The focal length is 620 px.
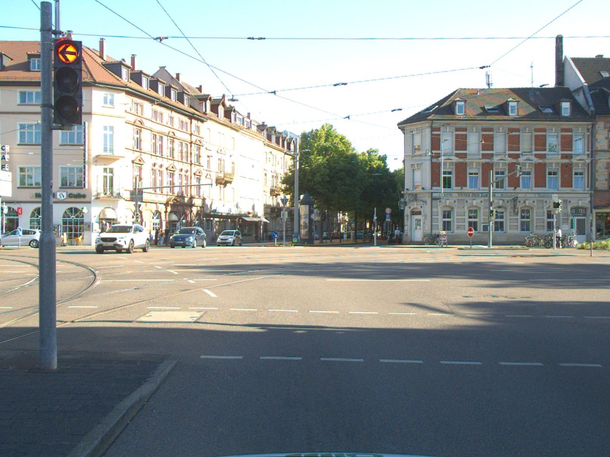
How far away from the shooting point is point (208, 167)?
78259 millimetres

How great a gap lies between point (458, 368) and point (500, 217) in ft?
179

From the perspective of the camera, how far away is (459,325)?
9.48m

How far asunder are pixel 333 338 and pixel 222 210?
7220 cm

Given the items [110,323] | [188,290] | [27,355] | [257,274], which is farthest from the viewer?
[257,274]

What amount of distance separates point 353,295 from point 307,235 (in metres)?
51.9

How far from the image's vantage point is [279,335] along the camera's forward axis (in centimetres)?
836

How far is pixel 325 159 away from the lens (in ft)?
224

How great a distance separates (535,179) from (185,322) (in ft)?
180

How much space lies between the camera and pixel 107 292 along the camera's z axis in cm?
1308

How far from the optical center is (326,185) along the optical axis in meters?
68.6

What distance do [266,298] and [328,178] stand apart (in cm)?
5501

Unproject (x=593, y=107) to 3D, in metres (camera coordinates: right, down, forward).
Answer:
(27.35, -10.91, 58.35)

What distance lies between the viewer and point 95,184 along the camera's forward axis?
5701 centimetres

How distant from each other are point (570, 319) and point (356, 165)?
60.1 meters

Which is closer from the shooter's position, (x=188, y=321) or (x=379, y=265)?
(x=188, y=321)

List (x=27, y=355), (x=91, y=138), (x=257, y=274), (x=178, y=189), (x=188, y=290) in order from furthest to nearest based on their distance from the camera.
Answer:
1. (x=178, y=189)
2. (x=91, y=138)
3. (x=257, y=274)
4. (x=188, y=290)
5. (x=27, y=355)

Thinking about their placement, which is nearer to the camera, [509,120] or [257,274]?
[257,274]

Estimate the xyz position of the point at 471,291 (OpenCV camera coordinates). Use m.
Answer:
(3.85, 1.39, 14.28)

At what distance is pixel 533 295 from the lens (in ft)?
45.1

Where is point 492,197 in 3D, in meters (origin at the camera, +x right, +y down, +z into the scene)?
(17.67, -2.83, 58.05)

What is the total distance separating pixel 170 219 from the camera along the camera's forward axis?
67947 millimetres

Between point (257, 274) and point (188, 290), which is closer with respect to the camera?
point (188, 290)
